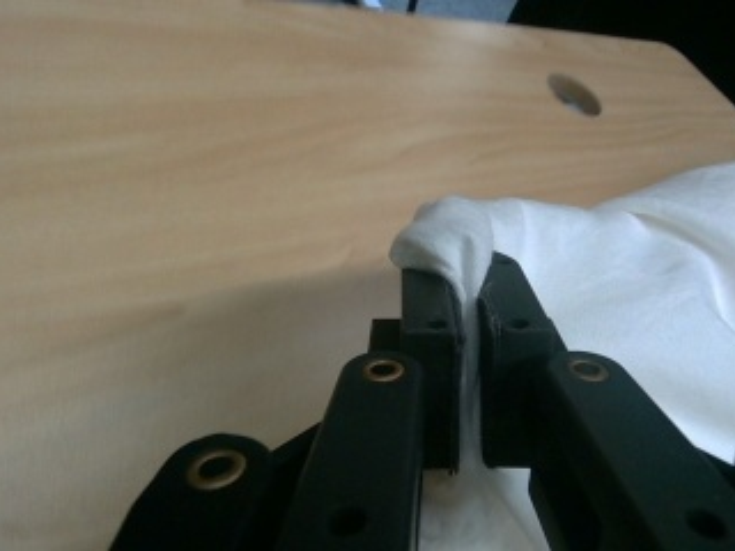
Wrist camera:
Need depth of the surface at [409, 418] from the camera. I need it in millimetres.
Roughly 63 millimetres
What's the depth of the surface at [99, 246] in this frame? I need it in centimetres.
Roughly 18.2 centimetres
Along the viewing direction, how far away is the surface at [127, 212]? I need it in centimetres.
Roughly 19.4 centimetres
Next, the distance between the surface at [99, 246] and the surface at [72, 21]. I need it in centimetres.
Roughly 13.2 centimetres
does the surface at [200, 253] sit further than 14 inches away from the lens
No
